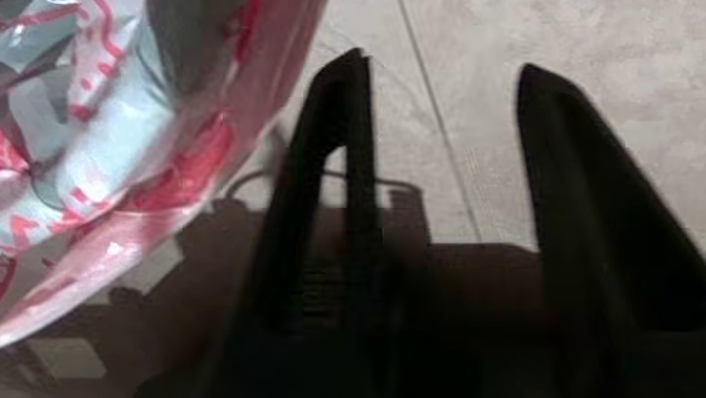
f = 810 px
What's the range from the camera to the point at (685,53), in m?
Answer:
Approximately 0.434 m.
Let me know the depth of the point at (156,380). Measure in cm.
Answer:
Looks like 67.2 cm.
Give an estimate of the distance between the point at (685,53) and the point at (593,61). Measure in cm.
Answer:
approx 4.9 cm
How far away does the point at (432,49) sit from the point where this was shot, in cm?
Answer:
46.1 cm, roughly.
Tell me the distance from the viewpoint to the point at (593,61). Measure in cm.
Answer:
Estimated at 44.9 cm.
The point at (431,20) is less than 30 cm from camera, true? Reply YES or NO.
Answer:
NO
